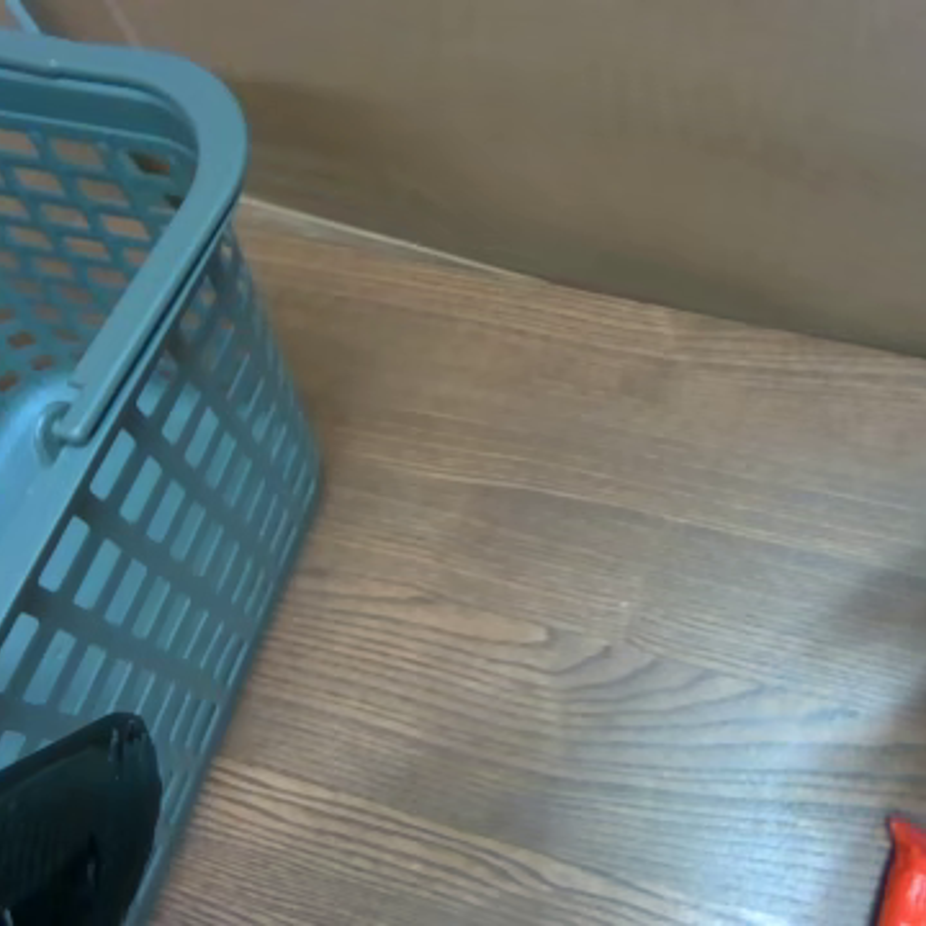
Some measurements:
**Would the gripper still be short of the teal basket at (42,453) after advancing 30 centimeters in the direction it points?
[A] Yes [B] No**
B

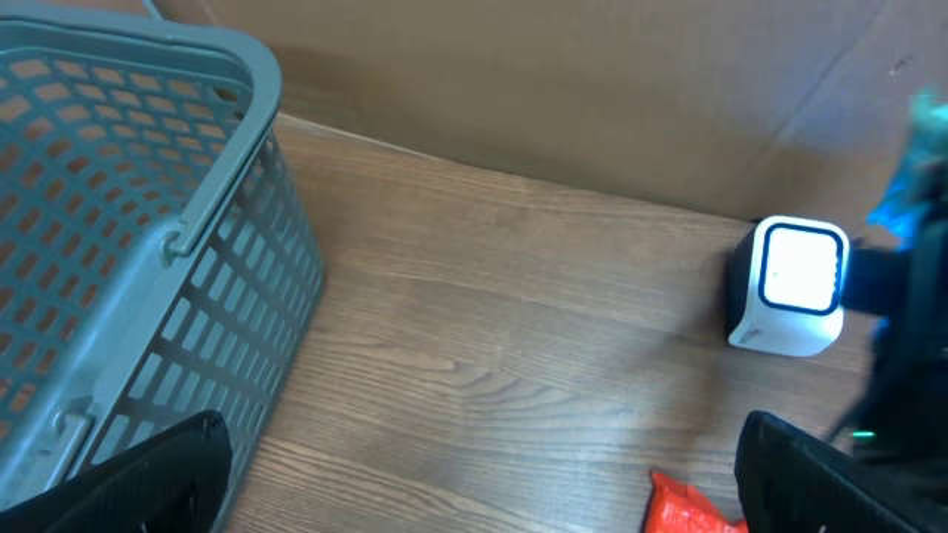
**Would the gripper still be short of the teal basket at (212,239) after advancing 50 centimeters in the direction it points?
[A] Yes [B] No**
B

